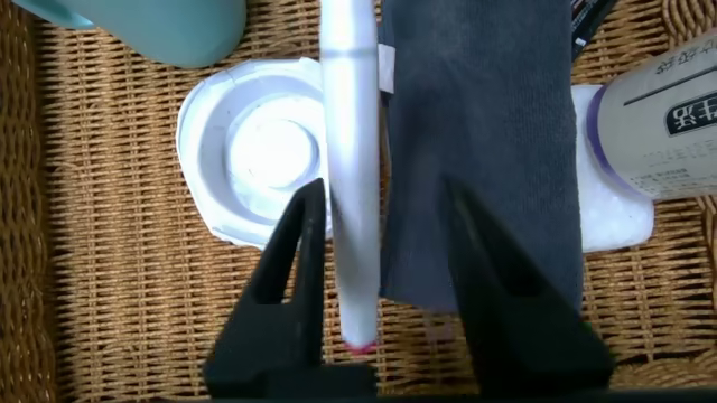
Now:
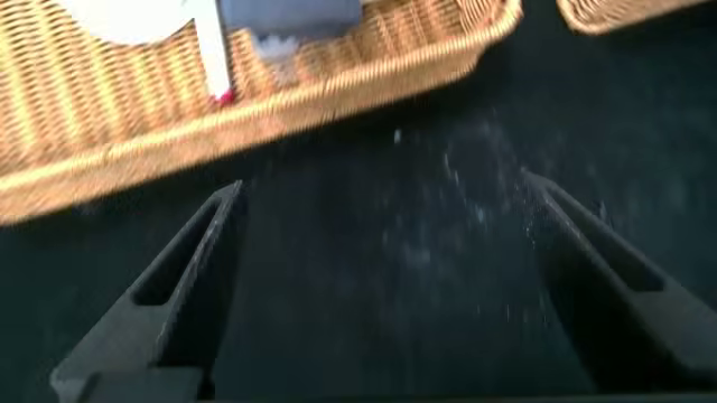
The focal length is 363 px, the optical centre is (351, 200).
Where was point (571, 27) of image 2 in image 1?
out of view
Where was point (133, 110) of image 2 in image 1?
hidden
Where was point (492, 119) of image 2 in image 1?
out of view
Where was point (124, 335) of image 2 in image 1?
on the gripper
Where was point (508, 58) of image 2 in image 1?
out of view
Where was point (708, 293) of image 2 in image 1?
out of view
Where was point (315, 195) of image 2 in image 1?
out of view
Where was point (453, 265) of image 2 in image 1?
out of view
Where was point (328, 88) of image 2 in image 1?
out of view
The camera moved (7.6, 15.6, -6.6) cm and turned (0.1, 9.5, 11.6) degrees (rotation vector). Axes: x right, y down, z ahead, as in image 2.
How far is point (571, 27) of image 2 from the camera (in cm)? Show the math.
Same point in image 1: out of view, so can't triangulate
Depth ≈ 30.3 cm
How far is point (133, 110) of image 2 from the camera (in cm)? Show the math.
Same point in image 1: hidden, so can't triangulate
Depth ≈ 26.5 cm
